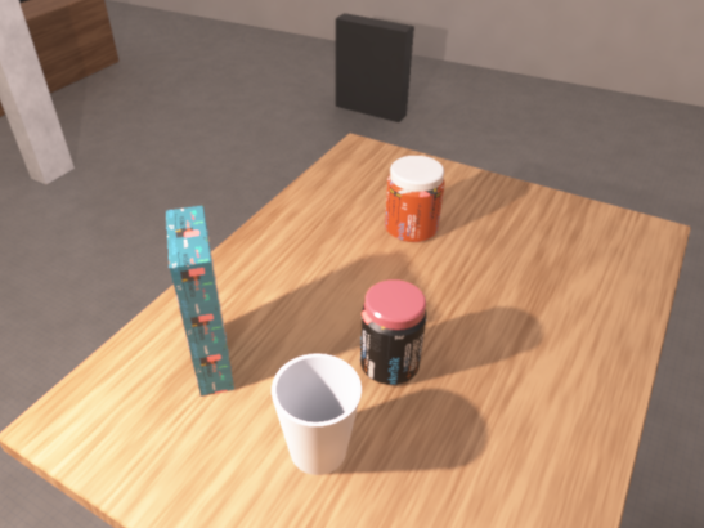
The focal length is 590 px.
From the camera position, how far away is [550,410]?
645mm

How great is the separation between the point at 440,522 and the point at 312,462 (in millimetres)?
129

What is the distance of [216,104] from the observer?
2591 mm

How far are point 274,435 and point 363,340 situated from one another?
0.449ft

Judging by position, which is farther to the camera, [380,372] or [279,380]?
[380,372]

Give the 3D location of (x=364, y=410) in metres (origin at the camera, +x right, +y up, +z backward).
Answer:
(0.014, -0.157, -0.638)

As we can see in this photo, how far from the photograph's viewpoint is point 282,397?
21.88 inches

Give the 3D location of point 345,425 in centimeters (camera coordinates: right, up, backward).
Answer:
(-0.6, -14.4, -52.5)

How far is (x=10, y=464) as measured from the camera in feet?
4.104

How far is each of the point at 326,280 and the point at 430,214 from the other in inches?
6.77

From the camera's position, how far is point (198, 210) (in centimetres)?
59.0

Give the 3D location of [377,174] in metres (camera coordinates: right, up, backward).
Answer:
(0.043, 0.149, -1.000)

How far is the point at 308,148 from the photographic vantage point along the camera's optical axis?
2.311 meters

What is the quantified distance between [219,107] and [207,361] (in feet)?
7.062

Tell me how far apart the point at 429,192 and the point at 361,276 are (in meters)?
0.145

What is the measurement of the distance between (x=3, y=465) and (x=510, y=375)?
44.86 inches

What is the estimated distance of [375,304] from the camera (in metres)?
0.612

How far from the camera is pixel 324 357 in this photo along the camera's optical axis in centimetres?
56.2

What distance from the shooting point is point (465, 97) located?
8.771 feet
